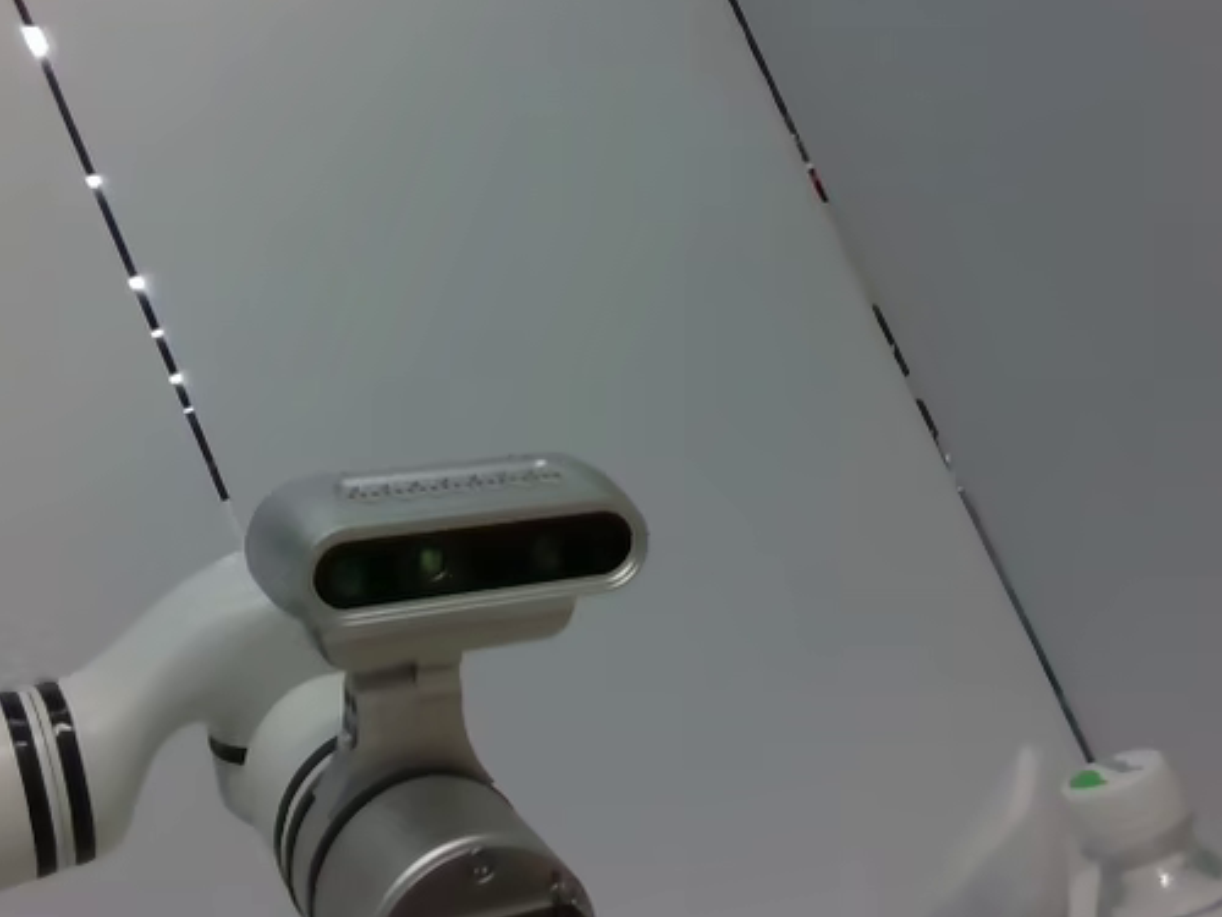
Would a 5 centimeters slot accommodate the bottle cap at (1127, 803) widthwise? Yes
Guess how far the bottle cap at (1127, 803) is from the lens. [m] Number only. 0.409
